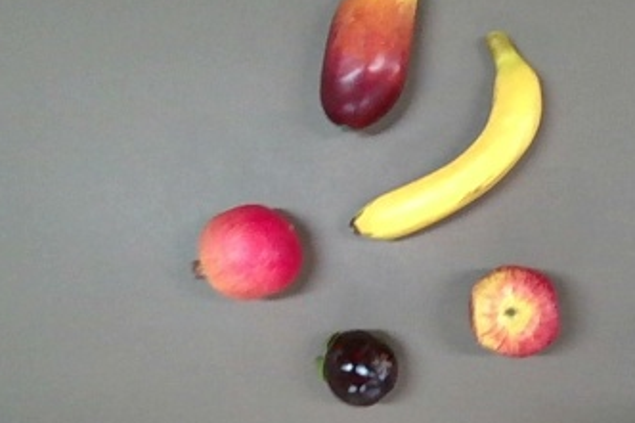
(1) If you push the banana toward the centre of the photo, on which side of it are you, right or left?
Solution: Right.
(2) If I pad the canvas so the banana ends up centred, which side needs no padding, left or right?
Solution: Left.
(3) Which is nearer to bumping into the top border of the picture: the banana or the small dark round fruit located at [360, 362]?
Solution: The banana.
